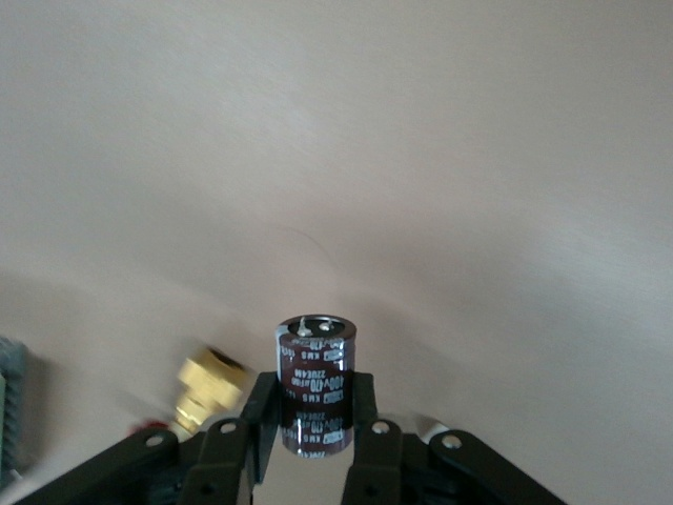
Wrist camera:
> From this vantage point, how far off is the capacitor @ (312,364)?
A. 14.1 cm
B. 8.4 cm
A
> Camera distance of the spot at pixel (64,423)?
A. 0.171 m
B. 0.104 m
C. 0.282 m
C
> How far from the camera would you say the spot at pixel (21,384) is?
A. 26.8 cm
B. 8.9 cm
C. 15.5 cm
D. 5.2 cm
A
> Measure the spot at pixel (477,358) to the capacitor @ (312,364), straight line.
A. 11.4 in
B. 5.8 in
B
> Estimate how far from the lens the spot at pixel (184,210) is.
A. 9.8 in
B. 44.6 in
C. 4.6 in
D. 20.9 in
A
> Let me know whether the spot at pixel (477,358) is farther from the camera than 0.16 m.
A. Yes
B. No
A
